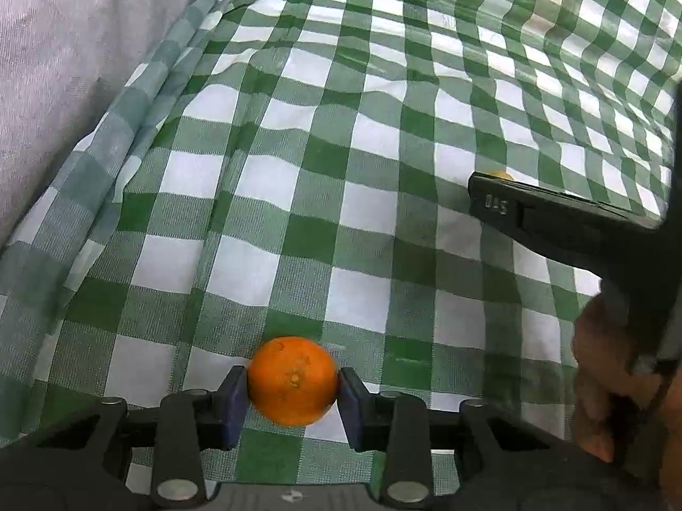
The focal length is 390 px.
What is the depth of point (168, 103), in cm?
23.6
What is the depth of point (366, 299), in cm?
20.4
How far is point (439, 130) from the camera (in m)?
0.263
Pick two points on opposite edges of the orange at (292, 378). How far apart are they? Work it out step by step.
Physical size ≈ 3.6 cm
Edges: (290, 336), (296, 427)
Size in pixels = √((296 - 290)² + (427 - 336)²) = 91 px
